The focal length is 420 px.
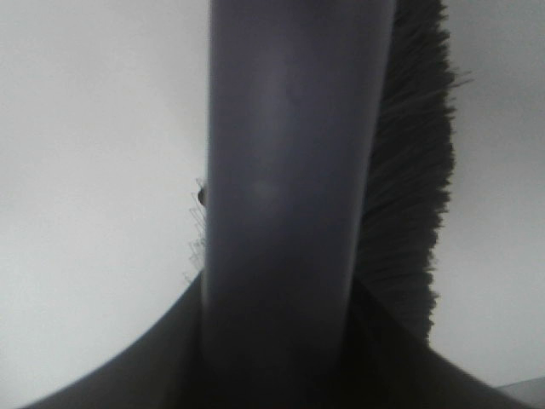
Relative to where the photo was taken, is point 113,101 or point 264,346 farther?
point 113,101

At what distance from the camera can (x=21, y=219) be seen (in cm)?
20.0

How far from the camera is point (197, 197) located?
0.554ft

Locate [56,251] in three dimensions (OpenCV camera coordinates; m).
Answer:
(-0.101, 0.029, 0.202)

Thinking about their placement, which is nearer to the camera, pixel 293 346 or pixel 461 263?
pixel 293 346

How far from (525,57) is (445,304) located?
3.38 inches

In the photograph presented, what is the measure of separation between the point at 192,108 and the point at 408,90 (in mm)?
74

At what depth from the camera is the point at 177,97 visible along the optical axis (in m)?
0.153

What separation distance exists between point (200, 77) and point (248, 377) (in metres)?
0.100

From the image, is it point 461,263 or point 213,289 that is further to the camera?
point 461,263

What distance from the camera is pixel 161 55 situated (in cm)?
14.9

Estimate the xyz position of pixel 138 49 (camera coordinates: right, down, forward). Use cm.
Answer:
(-4.7, -4.9, 15.0)

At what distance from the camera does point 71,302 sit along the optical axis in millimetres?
214

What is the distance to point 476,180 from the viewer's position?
13.5cm

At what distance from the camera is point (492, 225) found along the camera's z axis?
0.139 metres

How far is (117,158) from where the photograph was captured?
0.171 meters

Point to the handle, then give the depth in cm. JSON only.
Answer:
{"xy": [289, 170], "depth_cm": 8.1}

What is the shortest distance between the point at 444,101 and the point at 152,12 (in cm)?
9.9
